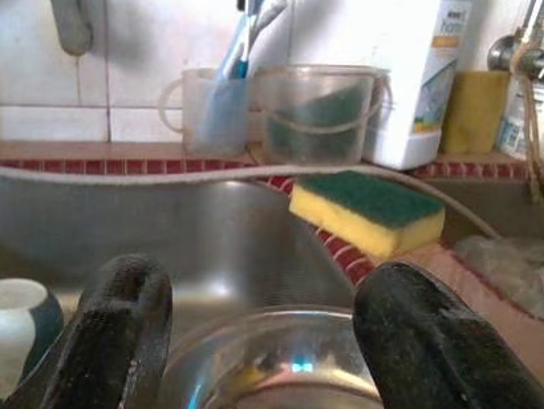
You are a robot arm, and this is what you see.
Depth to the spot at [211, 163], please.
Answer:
53.8 centimeters
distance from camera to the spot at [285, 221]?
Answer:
48.5 centimeters
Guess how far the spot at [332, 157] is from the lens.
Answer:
51.8 centimeters
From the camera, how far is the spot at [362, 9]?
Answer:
59.8 centimeters
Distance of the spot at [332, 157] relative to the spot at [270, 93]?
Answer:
8.3 centimeters
